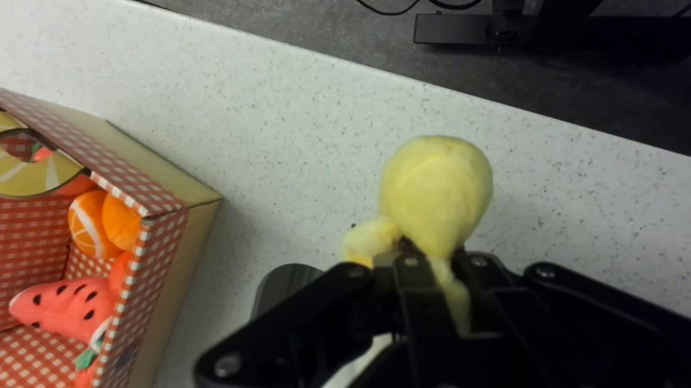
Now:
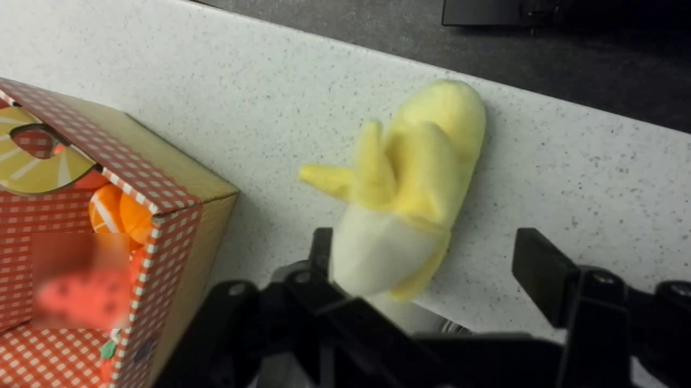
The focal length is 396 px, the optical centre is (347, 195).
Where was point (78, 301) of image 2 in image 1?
[52, 311]
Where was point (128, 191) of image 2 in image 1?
[117, 194]
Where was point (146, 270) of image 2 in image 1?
[133, 273]
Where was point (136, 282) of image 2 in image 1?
[123, 285]
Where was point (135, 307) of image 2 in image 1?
[120, 311]
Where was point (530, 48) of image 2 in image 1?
[496, 66]
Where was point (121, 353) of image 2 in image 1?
[103, 359]
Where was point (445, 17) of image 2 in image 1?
[417, 35]
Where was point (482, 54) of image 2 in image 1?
[452, 71]
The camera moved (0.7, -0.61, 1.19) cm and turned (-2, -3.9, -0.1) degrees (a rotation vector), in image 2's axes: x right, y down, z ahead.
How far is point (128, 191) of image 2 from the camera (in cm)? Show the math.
In image 1: (117, 194)
Lens distortion: small
Corrected for the turn = (117, 194) rotated by (2, 3.9, 0.1) degrees = (152, 180)
Disparity in x = 152 - 128 = 24 px
Pixels from centre = 152 - 347 = -195 px
Depth = (focal length * move right - pixels from centre * move ahead) / disparity = (396 * 0.7 - (-195) * 1.19) / 24 = (277.2 - (-232.05)) / 24 = 509.25 / 24 = 21.2 cm
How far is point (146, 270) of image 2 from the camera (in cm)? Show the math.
In image 1: (133, 273)
Lens distortion: small
Corrected for the turn = (133, 273) rotated by (2, 3.9, 0.1) degrees = (168, 256)
Disparity in x = 168 - 146 = 22 px
Pixels from centre = 168 - 347 = -179 px
Depth = (focal length * move right - pixels from centre * move ahead) / disparity = (396 * 0.7 - (-179) * 1.19) / 22 = (277.2 - (-213.01)) / 22 = 490.21 / 22 = 22.3 cm
